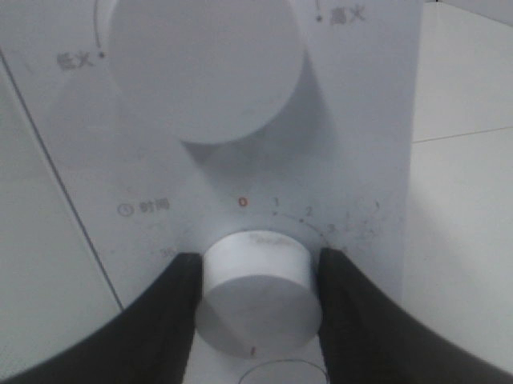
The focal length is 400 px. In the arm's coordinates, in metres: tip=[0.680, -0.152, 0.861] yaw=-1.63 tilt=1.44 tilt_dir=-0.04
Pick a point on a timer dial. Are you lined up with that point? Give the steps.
Timer dial: at (204, 65)
Going straight down, the gripper lands at: (257, 281)
Gap right in the image ≈ -0.002 m
Gap up in the image ≈ -0.014 m (measured parallel to the ground, though from here the point appears above the landing spot)
Image right, in the arm's axes = (cos(yaw), sin(yaw)) = (cos(-1.63), sin(-1.63)) = (-0.059, -0.998)
Image up, in the arm's axes = (-sin(yaw), cos(yaw)) = (0.998, -0.059)
Move = gap right × image right + gap up × image up = -0.002 × (-0.059, -0.998) + (-0.014) × (0.998, -0.059) = (-0.014, 0.003) m
Goal = tip + move = (0.680, -0.152) + (-0.014, 0.003) = (0.666, -0.149) m
Distance to move = √((-0.014)² + 0.003²) = 0.014 m
Lined up (within 0.02 m)? 0.014 < 0.02, so yes
